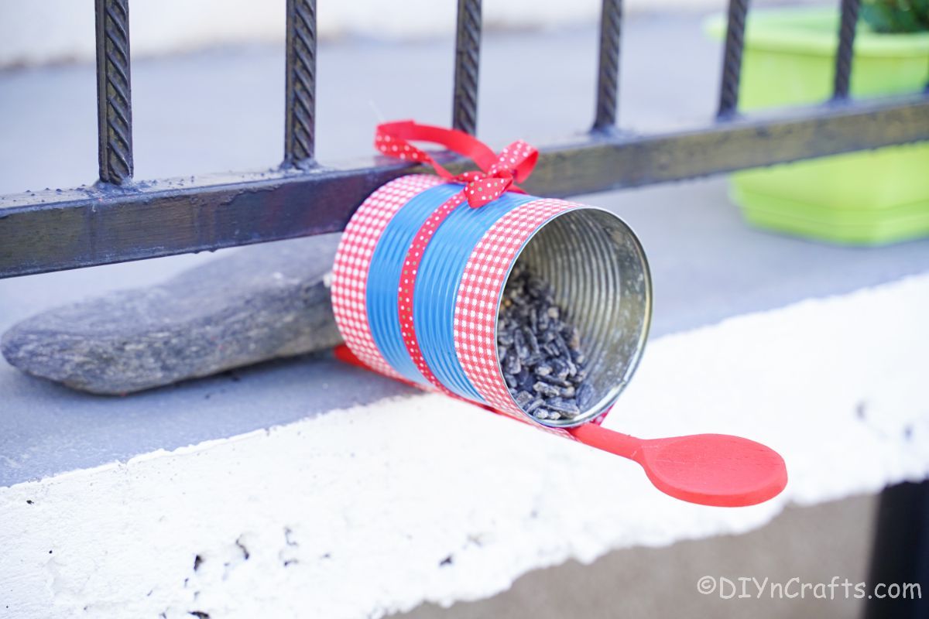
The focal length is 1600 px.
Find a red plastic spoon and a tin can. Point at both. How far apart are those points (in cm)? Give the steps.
Red plastic spoon: pixel (683, 459), depth ≈ 68.9 cm
Tin can: pixel (479, 283), depth ≈ 70.3 cm
Difference across the image ≈ 11.6 cm
Depth difference = 70.3 - 68.9 = 1.4 cm
Straight-line distance = sqrt(difference across the image^2 + depth difference^2) = sqrt(11.6^2 + 1.4^2) = 11.7 cm
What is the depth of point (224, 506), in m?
0.762
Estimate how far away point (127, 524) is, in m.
0.737
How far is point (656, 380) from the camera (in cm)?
89.1
